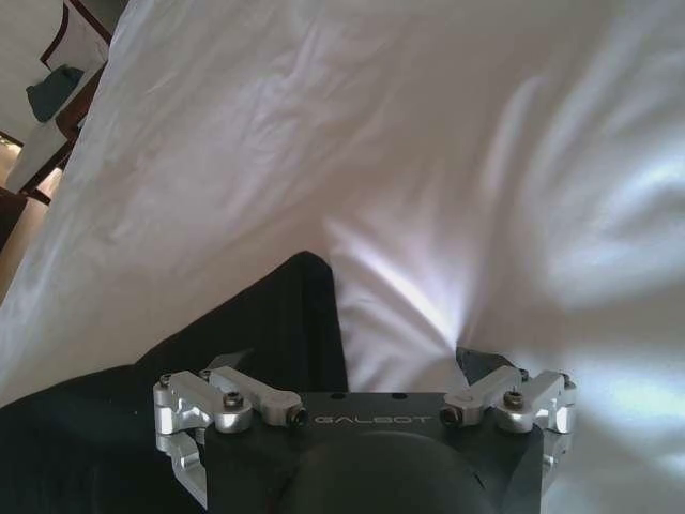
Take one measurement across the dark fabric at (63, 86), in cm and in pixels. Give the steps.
Actual size ≈ 46.2 cm
Edges: (32, 107), (82, 74)
Size in the image = √((82 - 32)² + (107 - 74)²) = 60 px
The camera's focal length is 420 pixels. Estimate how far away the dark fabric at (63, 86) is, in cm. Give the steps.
Distance from the camera = focal length · actual size / size in the image = 420 · 46.2 / 60 = 323.4 cm
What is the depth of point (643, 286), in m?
0.159
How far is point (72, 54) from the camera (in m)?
3.122
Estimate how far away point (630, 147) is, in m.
0.178
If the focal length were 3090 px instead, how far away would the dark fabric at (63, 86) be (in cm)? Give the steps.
Distance from the camera = focal length · actual size / size in the image = 3090 · 46.2 / 60 = 2379.3 cm
